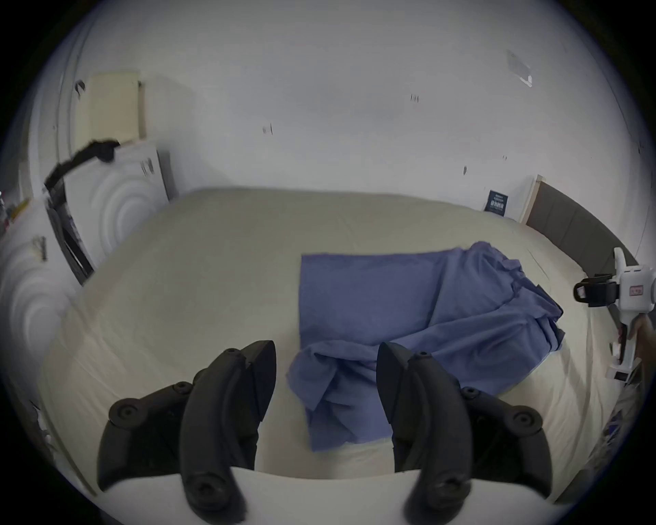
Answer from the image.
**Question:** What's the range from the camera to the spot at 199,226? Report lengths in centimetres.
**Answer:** 49.9 cm

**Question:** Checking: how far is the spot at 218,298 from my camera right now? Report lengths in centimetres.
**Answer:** 29.9 cm

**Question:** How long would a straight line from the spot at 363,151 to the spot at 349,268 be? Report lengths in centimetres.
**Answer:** 65.9 cm

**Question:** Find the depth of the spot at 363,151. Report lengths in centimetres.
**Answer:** 76.9 cm

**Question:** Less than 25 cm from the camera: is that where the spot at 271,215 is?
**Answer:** Nope

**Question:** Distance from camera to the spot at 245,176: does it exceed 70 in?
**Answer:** Nope

